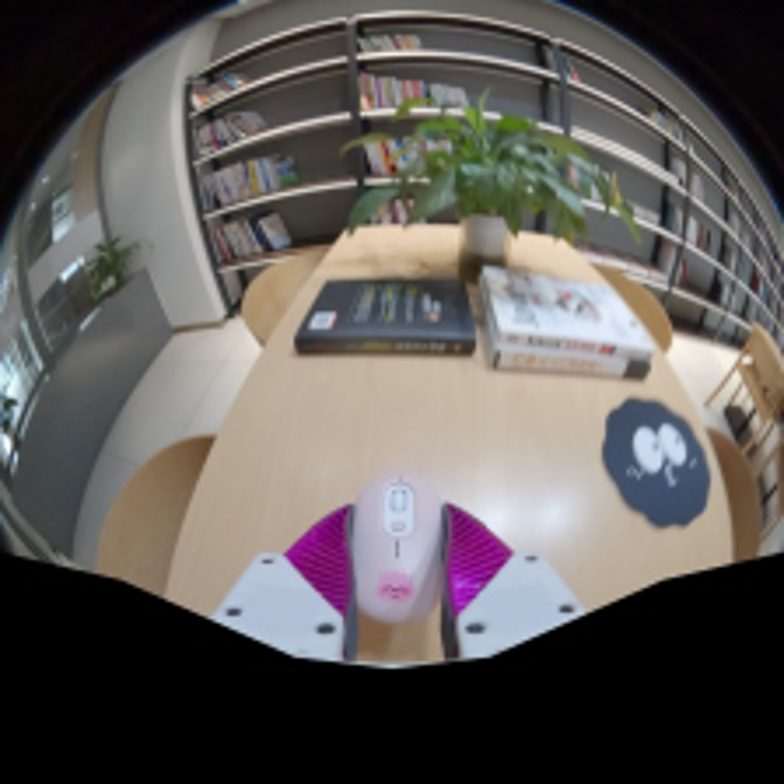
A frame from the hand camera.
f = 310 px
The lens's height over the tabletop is 26cm.
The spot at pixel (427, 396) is 0cm above the tabletop.
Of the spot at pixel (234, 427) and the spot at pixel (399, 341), the spot at pixel (399, 341) is higher.
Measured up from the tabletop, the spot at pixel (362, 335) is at 3cm.
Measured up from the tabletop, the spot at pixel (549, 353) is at 3cm.
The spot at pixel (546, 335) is 5cm above the tabletop.
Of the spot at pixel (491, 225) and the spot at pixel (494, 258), the spot at pixel (494, 258) is lower.
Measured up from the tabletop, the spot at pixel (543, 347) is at 4cm.
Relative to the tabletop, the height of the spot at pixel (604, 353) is 4cm.
